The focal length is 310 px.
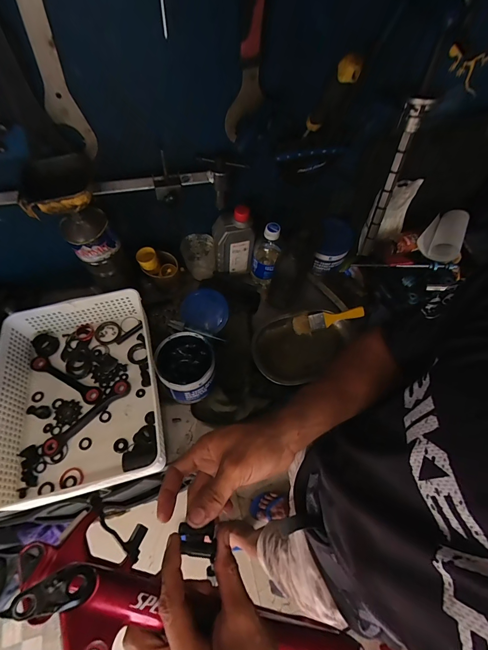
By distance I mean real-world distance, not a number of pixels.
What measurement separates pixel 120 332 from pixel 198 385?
0.719 feet

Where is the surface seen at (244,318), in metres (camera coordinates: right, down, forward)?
(0.000, -0.014, 0.658)

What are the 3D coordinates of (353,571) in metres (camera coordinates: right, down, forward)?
(0.126, 0.286, 0.359)

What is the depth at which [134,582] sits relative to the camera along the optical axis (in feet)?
0.82

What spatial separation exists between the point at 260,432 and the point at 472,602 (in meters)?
0.19

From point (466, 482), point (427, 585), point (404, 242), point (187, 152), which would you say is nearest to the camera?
point (466, 482)

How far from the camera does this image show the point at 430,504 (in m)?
0.24

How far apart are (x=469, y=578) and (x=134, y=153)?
23.65 inches

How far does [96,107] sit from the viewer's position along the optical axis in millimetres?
426

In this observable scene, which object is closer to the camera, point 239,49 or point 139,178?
point 239,49

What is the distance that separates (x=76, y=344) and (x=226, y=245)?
35.7cm

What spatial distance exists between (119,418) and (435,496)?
47.4cm

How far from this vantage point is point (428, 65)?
45.0 centimetres

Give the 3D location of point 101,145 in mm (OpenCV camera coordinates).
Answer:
(-216, -272, 469)

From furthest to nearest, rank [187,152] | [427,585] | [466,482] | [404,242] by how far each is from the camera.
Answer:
[404,242] > [187,152] > [427,585] > [466,482]

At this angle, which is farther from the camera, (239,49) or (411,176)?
(411,176)

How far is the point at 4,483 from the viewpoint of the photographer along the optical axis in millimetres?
461

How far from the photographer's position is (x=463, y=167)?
0.64 meters

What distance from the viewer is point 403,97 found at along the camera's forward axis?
0.53 metres

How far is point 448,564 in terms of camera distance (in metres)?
0.21

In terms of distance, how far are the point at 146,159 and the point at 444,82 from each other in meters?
0.54

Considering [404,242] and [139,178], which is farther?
[404,242]

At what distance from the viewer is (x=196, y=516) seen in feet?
0.94
